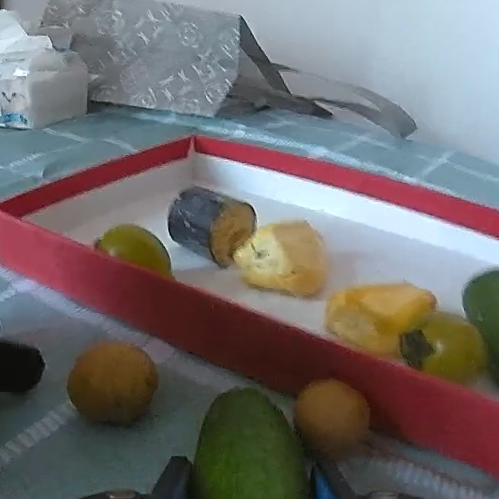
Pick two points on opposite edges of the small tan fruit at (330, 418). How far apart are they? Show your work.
Actual span ≈ 2.6 cm
Edge pixels: (298, 396), (363, 440)
Span in pixels = √((363 - 298)² + (440 - 396)²) = 78 px
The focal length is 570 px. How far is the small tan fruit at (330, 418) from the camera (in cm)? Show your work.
Depth = focal length × actual span / span in pixels = 570 × 2.6 / 78 = 19.0 cm
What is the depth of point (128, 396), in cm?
18.7
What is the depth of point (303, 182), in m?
0.375
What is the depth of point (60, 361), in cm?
22.4
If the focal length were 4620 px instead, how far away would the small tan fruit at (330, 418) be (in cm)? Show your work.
Depth = focal length × actual span / span in pixels = 4620 × 2.6 / 78 = 154.0 cm
